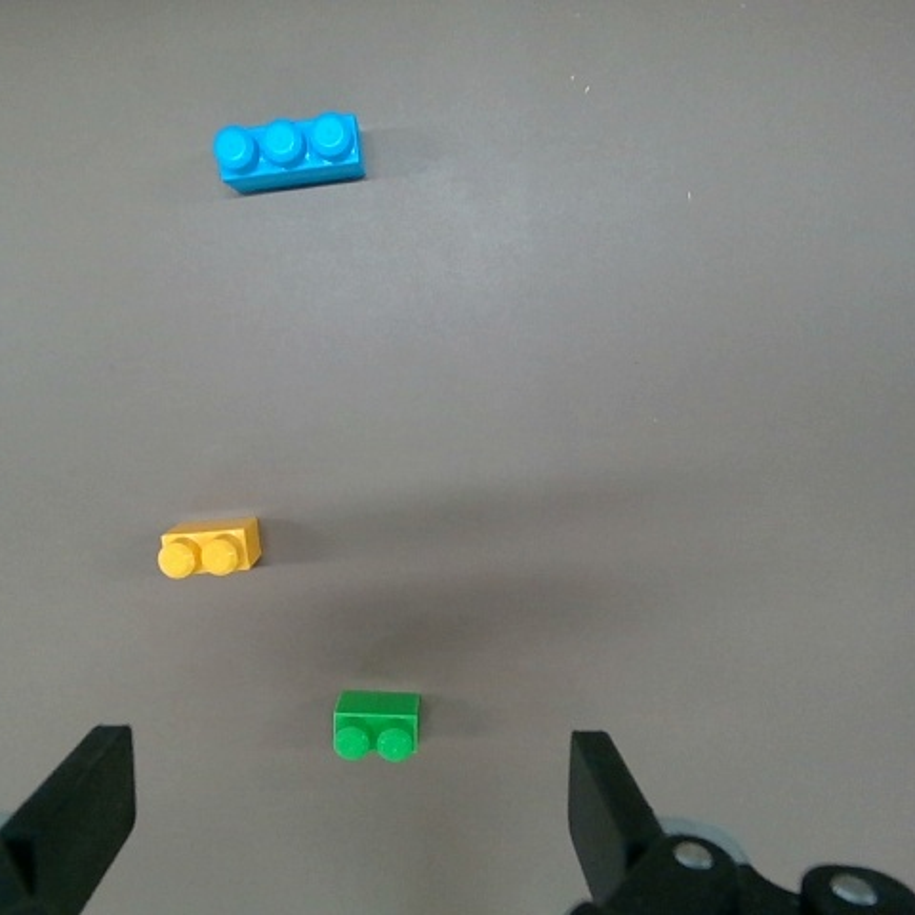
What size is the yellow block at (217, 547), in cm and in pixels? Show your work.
Actual size ≈ 7.1 cm
Edges: (159, 552), (260, 544)
Size in the image = √((260 − 159)² + (552 − 544)²) = 101 px
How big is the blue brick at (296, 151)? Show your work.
Actual size ≈ 9.6 cm
Edges: (217, 163), (361, 143)
Size in the image = √((361 − 217)² + (163 − 143)²) = 145 px
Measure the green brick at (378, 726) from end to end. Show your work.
Actual size ≈ 6.2 cm
Edges: (333, 724), (417, 728)
Size in the image = √((417 − 333)² + (728 − 724)²) = 84 px
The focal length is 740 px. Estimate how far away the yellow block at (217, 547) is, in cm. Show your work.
Distance = focal length × actual size ÷ size in the image = 740 × 7.1 ÷ 101 = 52.0 cm
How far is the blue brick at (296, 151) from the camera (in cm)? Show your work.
Distance = focal length × actual size ÷ size in the image = 740 × 9.6 ÷ 145 = 49.0 cm
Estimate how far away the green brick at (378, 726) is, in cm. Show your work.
Distance = focal length × actual size ÷ size in the image = 740 × 6.2 ÷ 84 = 54.6 cm
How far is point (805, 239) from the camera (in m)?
0.52
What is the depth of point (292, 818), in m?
0.61
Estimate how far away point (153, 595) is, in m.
0.58
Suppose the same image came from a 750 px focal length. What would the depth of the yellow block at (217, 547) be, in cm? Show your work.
Distance = focal length × actual size ÷ size in the image = 750 × 7.1 ÷ 101 = 52.7 cm
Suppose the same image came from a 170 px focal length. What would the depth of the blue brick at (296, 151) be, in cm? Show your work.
Distance = focal length × actual size ÷ size in the image = 170 × 9.6 ÷ 145 = 11.3 cm
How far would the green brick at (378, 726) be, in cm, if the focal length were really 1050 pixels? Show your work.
Distance = focal length × actual size ÷ size in the image = 1050 × 6.2 ÷ 84 = 77.5 cm
